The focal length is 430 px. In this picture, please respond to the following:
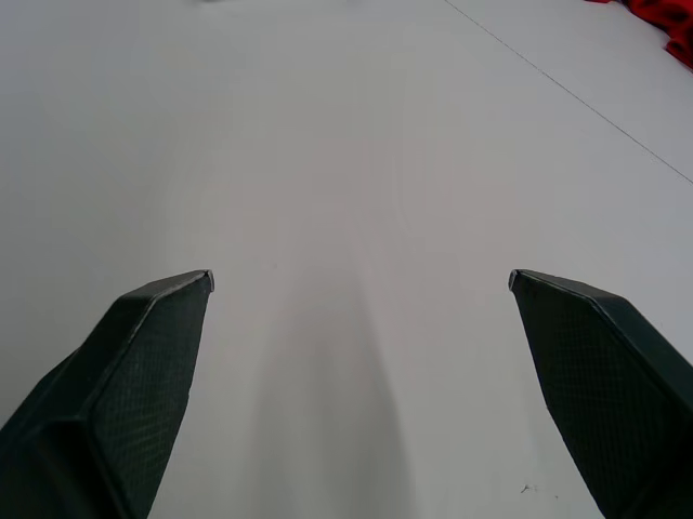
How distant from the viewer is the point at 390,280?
17.6cm

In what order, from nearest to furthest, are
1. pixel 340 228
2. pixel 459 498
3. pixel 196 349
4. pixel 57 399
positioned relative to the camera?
1. pixel 57 399
2. pixel 196 349
3. pixel 459 498
4. pixel 340 228

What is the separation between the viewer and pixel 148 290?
75 mm

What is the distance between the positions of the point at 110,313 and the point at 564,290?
0.259 ft

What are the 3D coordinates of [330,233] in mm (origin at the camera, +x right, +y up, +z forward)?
(-4, 10, 183)

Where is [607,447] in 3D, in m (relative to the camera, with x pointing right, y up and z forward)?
(0.042, -0.030, 0.065)

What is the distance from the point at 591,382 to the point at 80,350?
0.260 ft

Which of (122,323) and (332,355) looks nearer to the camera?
(122,323)

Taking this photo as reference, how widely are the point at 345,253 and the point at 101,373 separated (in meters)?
0.13

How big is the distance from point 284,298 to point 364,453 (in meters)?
0.06

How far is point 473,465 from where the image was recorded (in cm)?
13.8

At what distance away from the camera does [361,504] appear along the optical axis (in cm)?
12.5

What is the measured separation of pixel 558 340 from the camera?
0.08 meters

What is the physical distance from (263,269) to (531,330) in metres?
0.10

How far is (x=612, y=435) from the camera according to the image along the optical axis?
6.4cm

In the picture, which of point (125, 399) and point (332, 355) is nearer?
point (125, 399)

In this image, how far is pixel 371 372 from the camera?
151 mm

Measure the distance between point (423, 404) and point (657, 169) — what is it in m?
0.28

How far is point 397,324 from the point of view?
0.16m

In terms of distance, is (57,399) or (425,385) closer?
(57,399)

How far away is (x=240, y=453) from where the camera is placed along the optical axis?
0.12 meters

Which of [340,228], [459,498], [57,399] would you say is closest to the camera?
[57,399]

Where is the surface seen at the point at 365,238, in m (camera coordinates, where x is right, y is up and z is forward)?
(0.011, 0.008, 0.186)
